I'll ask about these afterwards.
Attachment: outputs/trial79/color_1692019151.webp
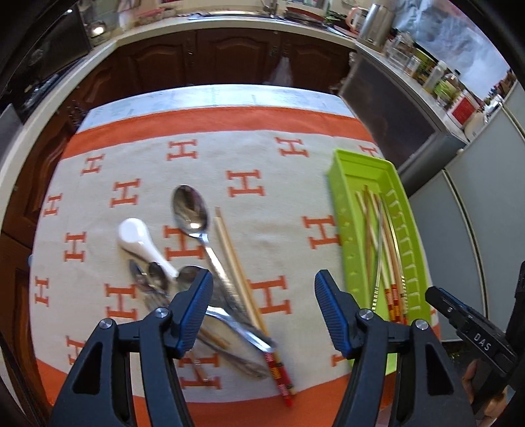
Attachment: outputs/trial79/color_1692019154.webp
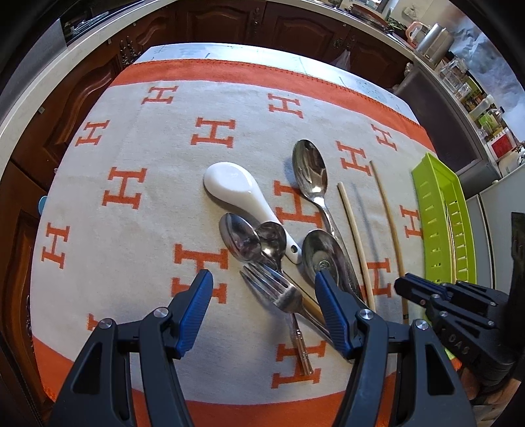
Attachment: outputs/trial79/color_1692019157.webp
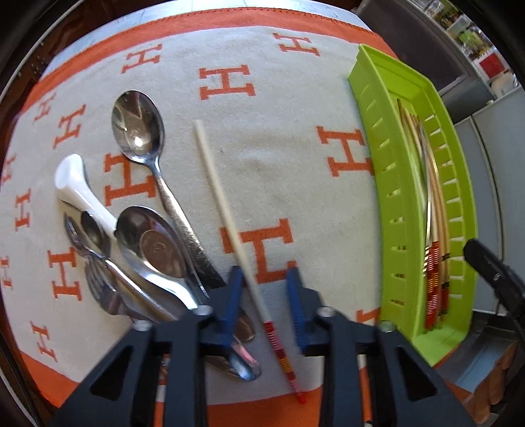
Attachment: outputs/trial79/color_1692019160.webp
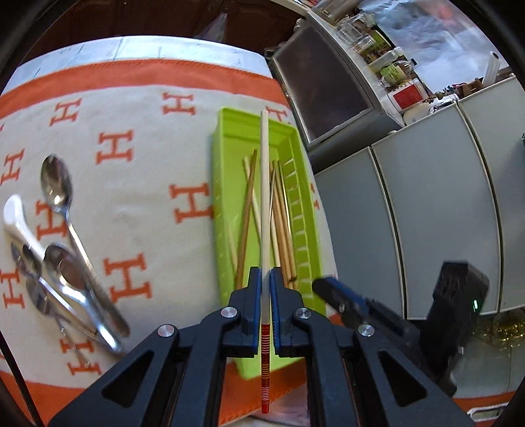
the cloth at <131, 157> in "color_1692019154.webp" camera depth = 0.176 m
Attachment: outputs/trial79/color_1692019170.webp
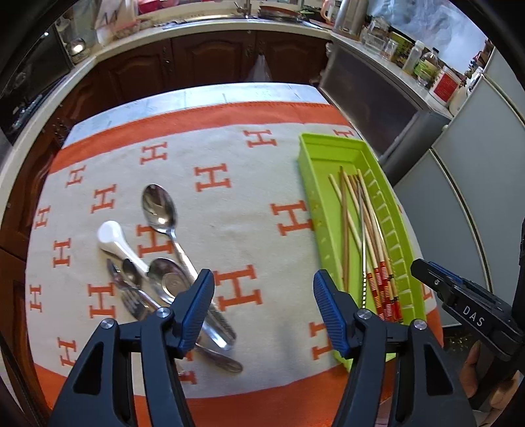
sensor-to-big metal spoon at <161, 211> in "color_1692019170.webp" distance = 0.221 m
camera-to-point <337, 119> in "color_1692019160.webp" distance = 0.572 m
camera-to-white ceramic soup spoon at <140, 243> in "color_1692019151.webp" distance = 0.197 m
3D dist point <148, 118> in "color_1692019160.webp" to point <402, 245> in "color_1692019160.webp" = 0.636 m
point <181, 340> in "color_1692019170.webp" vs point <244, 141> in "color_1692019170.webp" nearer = point <181, 340> in "color_1692019170.webp"
